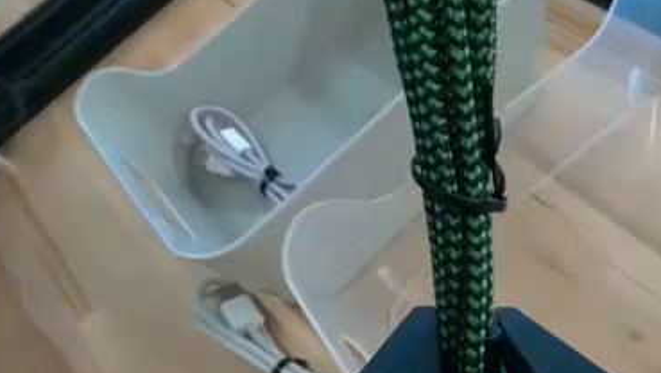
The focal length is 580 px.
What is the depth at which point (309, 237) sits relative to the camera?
0.206 metres

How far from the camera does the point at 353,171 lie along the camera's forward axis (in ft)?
0.713

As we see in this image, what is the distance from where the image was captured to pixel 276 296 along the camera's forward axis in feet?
0.949

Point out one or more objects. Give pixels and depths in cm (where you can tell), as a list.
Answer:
- white bin (174, 158): 32.7 cm
- tie (457, 294)
- white cable (237, 149)

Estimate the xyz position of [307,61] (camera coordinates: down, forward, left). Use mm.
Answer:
(-72, 349, 12)

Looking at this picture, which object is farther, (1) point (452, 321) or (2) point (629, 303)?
(2) point (629, 303)

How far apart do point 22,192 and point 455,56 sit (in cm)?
39.7

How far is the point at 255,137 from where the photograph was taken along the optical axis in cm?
34.4

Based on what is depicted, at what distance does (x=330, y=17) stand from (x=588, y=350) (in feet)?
0.756

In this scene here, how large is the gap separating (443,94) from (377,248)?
0.201 meters

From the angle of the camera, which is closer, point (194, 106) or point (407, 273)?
point (407, 273)

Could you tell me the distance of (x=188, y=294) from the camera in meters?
0.312

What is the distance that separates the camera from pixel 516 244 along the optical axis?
0.827ft

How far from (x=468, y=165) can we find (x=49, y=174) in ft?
1.261

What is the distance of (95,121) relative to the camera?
11.08 inches

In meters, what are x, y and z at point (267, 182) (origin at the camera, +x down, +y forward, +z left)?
(-0.002, 0.313, 0.031)

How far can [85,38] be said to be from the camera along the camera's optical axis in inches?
17.23

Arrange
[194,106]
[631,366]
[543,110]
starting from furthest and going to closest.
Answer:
[194,106] → [543,110] → [631,366]
